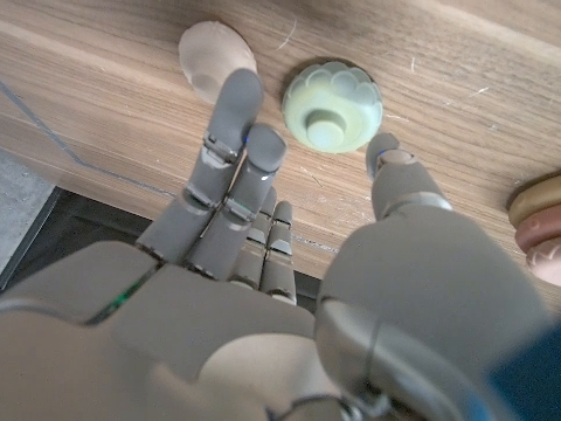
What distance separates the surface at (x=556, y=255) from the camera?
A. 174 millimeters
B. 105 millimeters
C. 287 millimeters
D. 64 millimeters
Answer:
A
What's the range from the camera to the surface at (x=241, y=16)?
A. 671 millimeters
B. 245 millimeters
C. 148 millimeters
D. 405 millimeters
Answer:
C
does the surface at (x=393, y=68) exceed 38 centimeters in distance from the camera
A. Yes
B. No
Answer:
B
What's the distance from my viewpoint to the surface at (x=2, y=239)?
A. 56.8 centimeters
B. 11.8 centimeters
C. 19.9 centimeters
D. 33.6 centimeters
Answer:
A
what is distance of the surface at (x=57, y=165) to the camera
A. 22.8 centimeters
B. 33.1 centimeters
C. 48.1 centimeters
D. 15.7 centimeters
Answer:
C
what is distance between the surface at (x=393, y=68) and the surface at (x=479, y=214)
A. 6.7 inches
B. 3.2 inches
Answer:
A
